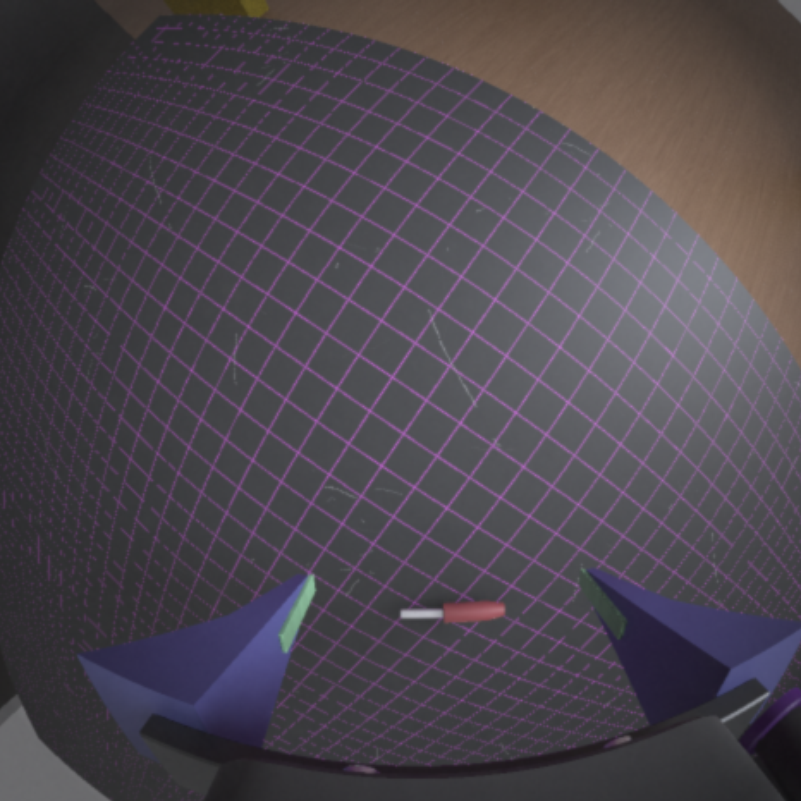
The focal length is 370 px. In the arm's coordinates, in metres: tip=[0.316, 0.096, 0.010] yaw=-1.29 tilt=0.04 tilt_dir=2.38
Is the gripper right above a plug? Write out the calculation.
Plug: pixel (459, 612)
Where the gripper would land: (446, 535)
Error right in the picture ~ 0.006 m
Error up in the picture ~ -0.032 m
Picture right, in the arm's axes = (cos(yaw), sin(yaw)) = (cos(-1.29), sin(-1.29)) = (0.277, -0.961)
Picture up, in the arm's axes = (-sin(yaw), cos(yaw)) = (0.961, 0.277)
Move = error right * picture right + error up * picture up = 0.006 * (0.277, -0.961) + (-0.032) * (0.961, 0.277) = (-0.029, -0.015) m
Goal = tip + move = (0.316, 0.096) + (-0.029, -0.015) = (0.287, 0.081) m
Distance to move = sqrt((-0.029)**2 + (-0.015)**2) = 0.033 m
Lined up (within 0.02 m)? 0.033 >= 0.02, so no
